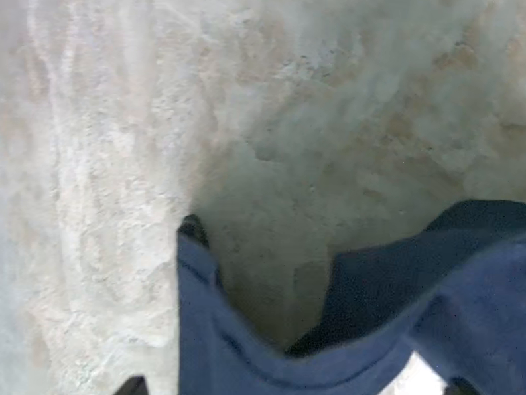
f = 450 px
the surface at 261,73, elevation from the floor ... 0 mm
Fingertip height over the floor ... 132 mm
